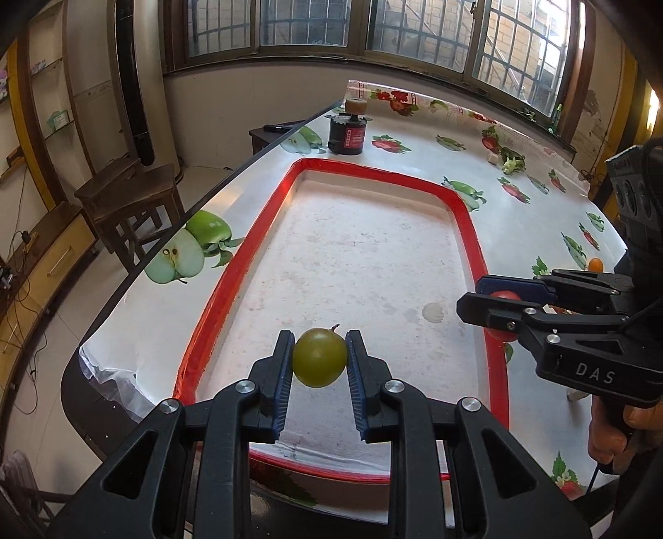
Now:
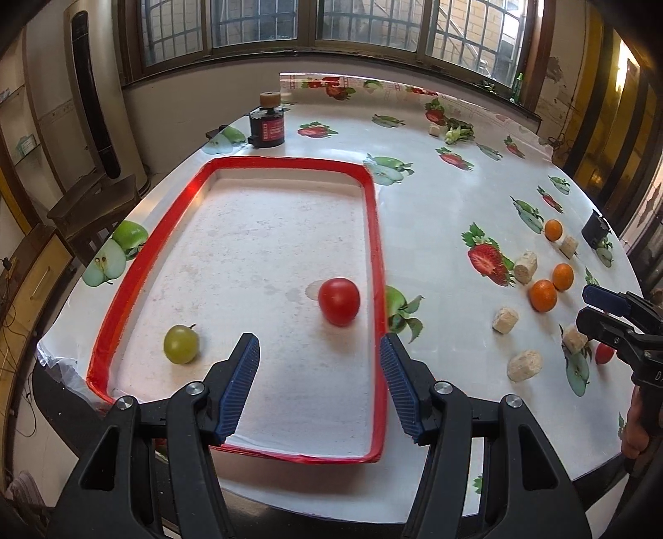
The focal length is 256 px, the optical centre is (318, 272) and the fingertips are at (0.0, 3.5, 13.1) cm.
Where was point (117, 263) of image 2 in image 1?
[193, 259]
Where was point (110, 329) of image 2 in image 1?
[201, 343]
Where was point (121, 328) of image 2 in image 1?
[212, 341]
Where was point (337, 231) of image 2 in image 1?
[438, 254]
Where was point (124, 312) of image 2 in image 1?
[217, 322]
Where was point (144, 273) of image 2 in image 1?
[240, 277]
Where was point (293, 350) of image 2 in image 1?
[418, 372]
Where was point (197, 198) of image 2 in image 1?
[288, 198]
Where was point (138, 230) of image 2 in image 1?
[218, 223]
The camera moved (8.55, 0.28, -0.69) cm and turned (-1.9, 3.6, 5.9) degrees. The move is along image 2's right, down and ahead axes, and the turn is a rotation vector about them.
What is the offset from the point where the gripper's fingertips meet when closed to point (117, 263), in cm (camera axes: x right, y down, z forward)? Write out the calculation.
Match in image 1: (193, 259)
Lens distortion: too large to triangulate
Depth by eye ≈ 20.7 cm
Right of the camera ≈ -21.0 cm
Down from the camera ≈ -0.9 cm
Offset = (right, down, depth) - fingertips = (-21.0, -0.9, 20.7) - (0.0, 3.5, 13.1) = (-21.0, -4.4, 7.6) cm
Between the fingers? no
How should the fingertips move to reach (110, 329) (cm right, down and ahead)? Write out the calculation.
Match in image 1: (201, 343)
Lens distortion: too large to triangulate
Depth by eye ≈ 14.6 cm
Right of the camera ≈ -16.2 cm
Down from the camera ≈ 4.5 cm
Offset = (right, down, depth) - fingertips = (-16.2, 4.5, 14.6) - (0.0, 3.5, 13.1) = (-16.2, 1.0, 1.5) cm
Between the fingers? no
